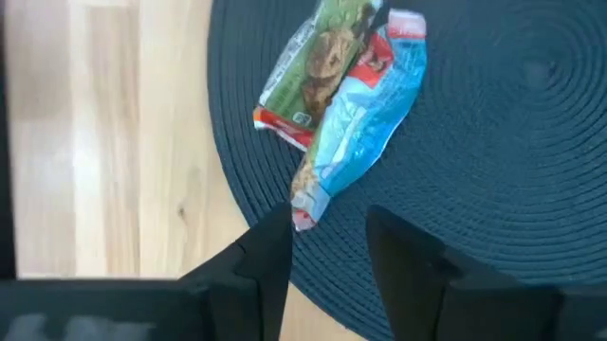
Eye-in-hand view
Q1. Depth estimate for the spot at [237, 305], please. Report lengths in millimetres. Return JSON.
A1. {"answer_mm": 43}

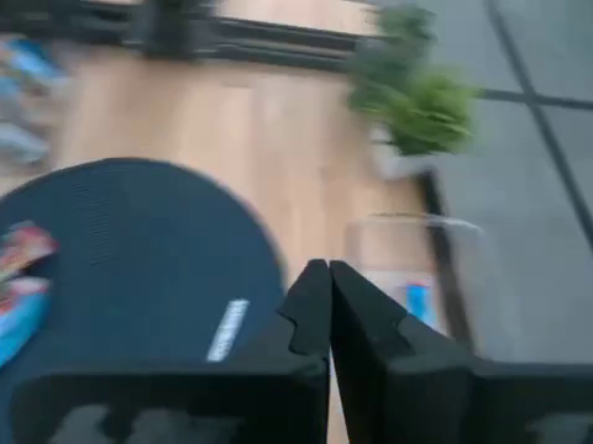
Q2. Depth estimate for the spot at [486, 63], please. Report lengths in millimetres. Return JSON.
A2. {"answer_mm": 2221}

